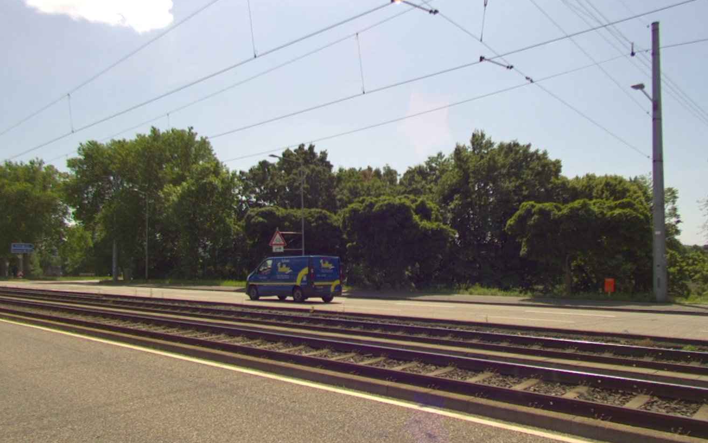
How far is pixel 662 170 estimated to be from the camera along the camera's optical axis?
873 inches

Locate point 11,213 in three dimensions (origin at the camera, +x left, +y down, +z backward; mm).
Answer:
(47586, -983, -75816)

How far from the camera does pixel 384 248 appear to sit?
31749 millimetres

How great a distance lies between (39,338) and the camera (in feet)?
36.2

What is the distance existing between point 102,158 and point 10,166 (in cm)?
2349

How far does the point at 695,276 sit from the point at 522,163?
50.5 ft

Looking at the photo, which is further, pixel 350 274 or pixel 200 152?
pixel 200 152

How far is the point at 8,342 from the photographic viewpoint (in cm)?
1056

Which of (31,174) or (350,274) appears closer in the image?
(350,274)

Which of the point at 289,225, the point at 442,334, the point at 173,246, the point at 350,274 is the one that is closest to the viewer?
the point at 442,334

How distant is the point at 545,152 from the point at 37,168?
69.7 metres

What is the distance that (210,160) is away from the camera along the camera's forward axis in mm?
60631

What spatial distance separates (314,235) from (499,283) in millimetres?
18580

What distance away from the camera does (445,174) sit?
50637 mm

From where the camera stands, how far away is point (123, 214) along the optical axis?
56.7 m

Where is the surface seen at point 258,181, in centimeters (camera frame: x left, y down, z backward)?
(879, -354, -5040)

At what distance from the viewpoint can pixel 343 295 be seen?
2108 cm

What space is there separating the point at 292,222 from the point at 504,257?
57.7ft

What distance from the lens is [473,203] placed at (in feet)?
151

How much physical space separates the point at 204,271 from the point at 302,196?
57.0 feet

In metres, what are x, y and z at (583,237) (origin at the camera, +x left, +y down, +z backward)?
(-10.28, 0.73, -23.94)

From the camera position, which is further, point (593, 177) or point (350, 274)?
point (593, 177)

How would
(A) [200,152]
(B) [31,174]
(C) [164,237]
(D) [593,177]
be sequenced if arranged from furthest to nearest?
(B) [31,174], (A) [200,152], (C) [164,237], (D) [593,177]
